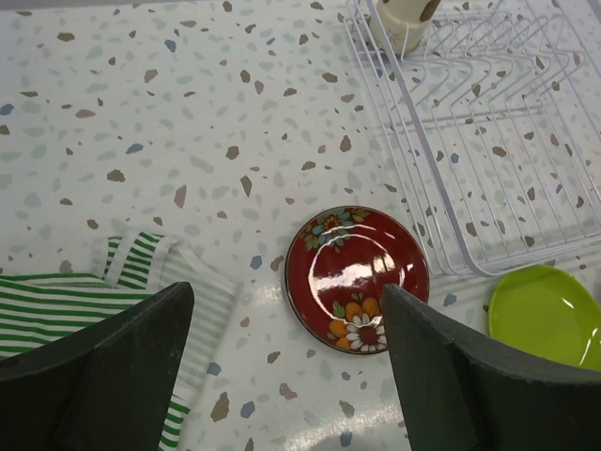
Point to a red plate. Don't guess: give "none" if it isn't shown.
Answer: (357, 277)
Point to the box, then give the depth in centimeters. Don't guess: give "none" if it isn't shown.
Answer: none
